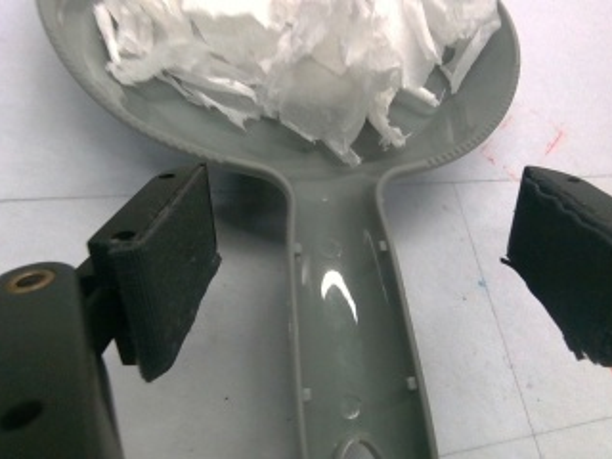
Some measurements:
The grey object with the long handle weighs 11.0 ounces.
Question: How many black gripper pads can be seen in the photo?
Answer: There are two black gripper pads.

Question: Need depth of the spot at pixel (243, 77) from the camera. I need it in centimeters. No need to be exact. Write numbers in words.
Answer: fifteen centimetres

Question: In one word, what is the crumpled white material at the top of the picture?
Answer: Paper

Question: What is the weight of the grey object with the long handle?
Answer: 11.0 ounces

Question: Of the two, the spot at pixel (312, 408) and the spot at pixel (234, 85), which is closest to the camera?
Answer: the spot at pixel (312, 408)

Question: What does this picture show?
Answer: A robot gripper's two black pads are on either side of the handle of a grey, spoon-shaped holder filled with torn, crumpled white paper, on a white surface with thin lines and a few coloured marks.

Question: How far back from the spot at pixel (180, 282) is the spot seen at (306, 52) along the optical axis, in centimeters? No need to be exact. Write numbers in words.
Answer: six centimetres

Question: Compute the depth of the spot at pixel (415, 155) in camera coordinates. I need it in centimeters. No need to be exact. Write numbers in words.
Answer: fifteen centimetres

